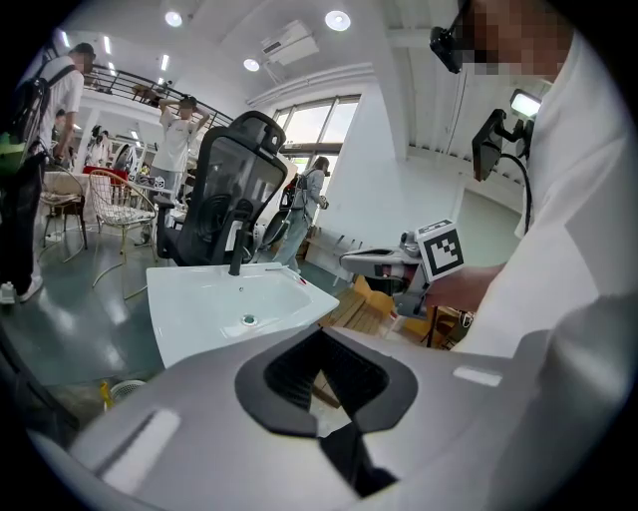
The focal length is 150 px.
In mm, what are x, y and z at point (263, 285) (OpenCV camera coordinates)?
(-218, 131, 573)

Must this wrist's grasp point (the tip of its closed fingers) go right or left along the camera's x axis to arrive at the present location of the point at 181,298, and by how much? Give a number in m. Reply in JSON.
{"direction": "left", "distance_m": 0.375}

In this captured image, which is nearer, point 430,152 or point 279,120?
point 430,152

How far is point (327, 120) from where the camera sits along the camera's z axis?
3.214 m

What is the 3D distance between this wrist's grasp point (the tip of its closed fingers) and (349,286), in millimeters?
2478

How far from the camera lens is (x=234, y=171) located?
58.0 centimetres

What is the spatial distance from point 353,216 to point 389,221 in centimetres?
63.8

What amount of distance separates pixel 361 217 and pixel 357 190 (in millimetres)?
524

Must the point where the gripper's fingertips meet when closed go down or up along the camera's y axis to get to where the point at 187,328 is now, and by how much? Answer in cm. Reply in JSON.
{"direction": "down", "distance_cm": 11.6}

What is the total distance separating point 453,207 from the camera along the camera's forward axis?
183.2 cm

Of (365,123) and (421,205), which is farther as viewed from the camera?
(365,123)

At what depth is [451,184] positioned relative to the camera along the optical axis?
1820 millimetres

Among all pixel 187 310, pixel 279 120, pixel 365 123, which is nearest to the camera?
pixel 187 310

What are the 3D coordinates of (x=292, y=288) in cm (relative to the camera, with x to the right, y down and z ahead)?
(-10.9, 15.2, 62.2)

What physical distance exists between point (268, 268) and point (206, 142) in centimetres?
60.0

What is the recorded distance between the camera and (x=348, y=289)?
2.385 metres

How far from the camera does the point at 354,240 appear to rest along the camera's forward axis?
7.938ft

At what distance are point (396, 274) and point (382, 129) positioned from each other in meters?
3.433

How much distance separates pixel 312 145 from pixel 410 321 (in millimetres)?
4386

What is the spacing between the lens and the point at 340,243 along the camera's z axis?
2558 mm

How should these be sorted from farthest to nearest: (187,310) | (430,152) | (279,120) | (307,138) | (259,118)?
(279,120)
(307,138)
(430,152)
(259,118)
(187,310)

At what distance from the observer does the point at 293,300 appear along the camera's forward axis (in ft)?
1.863

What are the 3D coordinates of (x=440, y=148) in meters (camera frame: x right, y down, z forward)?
(1.976, -1.706, 1.734)

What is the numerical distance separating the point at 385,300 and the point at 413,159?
2.474m

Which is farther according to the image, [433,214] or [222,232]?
[433,214]

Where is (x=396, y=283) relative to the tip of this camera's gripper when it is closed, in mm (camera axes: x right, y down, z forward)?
(124, -1, 126)

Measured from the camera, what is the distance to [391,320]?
2.014 metres
